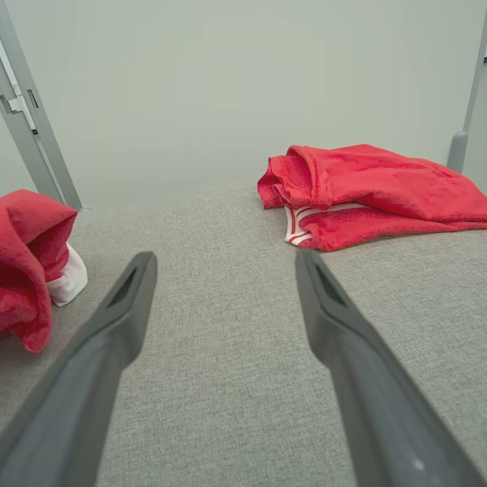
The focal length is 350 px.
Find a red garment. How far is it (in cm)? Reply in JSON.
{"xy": [357, 193], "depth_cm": 31.2}
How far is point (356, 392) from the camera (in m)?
0.069
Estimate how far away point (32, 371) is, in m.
0.238
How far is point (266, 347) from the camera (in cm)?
23.1
